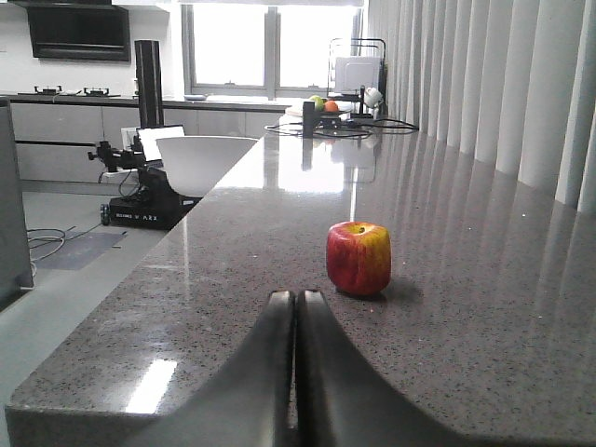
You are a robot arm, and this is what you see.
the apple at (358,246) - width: 0.06 m.
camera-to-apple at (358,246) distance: 0.43 m.
